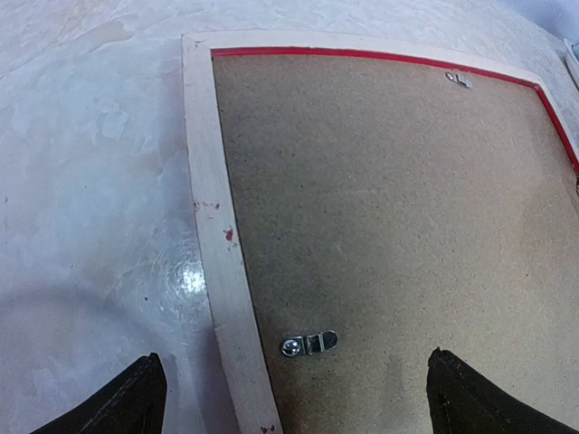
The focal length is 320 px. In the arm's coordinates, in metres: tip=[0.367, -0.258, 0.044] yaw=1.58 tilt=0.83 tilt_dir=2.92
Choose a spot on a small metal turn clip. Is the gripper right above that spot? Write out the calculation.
Small metal turn clip: pixel (309, 344)
Going straight down, the gripper lands at: (277, 366)
Error right in the image ≈ 0.014 m
Error up in the image ≈ 0.009 m
Image right, in the arm's axes = (cos(yaw), sin(yaw)) = (cos(1.58), sin(1.58)) = (-0.009, 1.000)
Image up, in the arm's axes = (-sin(yaw), cos(yaw)) = (-1.000, -0.009)
Move = error right × image right + error up × image up = 0.014 × (-0.009, 1.000) + 0.009 × (-1.000, -0.009) = (-0.009, 0.014) m
New position = tip + move = (0.367, -0.258) + (-0.009, 0.014) = (0.358, -0.244) m
Distance to move = √((-0.009)² + 0.014²) = 0.017 m
Lined up (within 0.02 m)? 0.017 < 0.02, so yes
